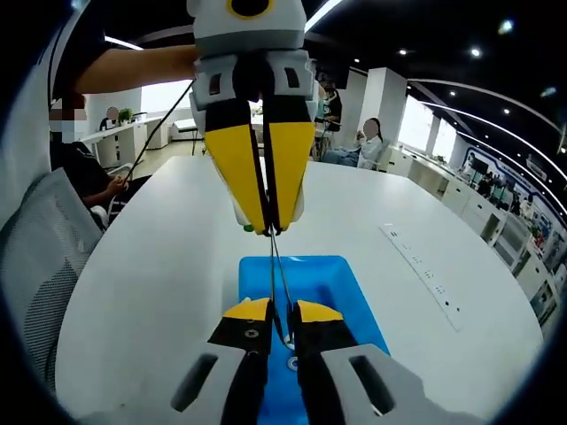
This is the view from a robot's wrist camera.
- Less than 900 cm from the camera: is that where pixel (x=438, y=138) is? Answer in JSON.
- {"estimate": true}
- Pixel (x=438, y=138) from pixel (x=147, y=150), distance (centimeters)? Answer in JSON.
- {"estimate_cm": 756.2}
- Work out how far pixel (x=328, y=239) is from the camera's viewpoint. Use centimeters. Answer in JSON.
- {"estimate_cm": 32.4}
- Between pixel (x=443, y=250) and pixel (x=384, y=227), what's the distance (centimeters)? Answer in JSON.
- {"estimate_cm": 18.7}
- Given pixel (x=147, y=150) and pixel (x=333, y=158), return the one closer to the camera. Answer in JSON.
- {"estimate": "pixel (x=333, y=158)"}
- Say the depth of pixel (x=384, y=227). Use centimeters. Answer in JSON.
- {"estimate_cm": 39.1}
